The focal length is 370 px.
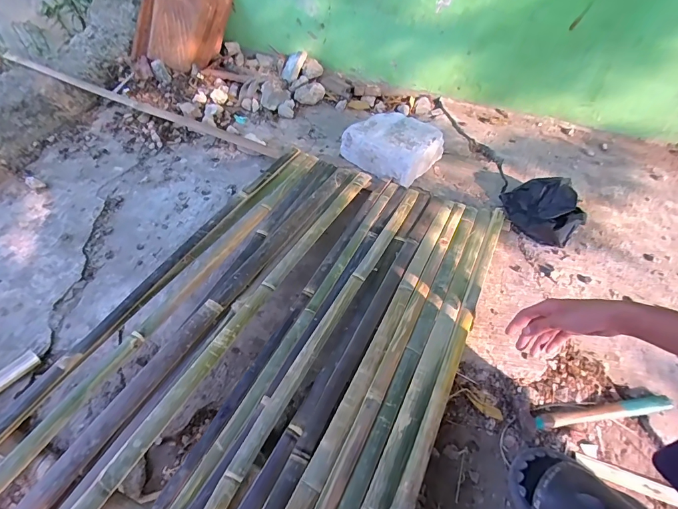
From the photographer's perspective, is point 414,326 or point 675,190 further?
point 675,190

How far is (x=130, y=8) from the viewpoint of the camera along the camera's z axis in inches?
56.56

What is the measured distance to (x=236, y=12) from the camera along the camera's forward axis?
1.363m

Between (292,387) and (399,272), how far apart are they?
32.6cm

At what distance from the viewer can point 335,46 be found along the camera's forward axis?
1.290 meters

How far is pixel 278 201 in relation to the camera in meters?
0.914

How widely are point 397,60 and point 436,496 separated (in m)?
1.227

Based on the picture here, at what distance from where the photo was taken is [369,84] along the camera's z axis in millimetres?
1319

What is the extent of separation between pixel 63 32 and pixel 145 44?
87.2 cm

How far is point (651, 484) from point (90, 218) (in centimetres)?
126.7

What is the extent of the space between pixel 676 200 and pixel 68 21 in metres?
2.466

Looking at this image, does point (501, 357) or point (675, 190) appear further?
point (675, 190)

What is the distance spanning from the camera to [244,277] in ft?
2.381

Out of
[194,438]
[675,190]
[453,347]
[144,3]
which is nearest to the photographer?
[194,438]

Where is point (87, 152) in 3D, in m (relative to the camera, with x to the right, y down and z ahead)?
(-0.732, -0.296, 1.083)

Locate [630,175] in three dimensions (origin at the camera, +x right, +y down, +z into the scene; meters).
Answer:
(0.825, -0.223, 1.053)

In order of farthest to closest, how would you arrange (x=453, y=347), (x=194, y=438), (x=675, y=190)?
(x=675, y=190), (x=453, y=347), (x=194, y=438)

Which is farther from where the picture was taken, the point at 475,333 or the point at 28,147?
the point at 28,147

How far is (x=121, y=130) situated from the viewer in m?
1.165

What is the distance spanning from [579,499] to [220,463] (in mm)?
516

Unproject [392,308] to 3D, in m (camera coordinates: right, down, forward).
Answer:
(0.103, 0.104, 0.713)

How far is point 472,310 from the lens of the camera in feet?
2.398

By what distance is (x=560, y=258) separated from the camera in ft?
2.894
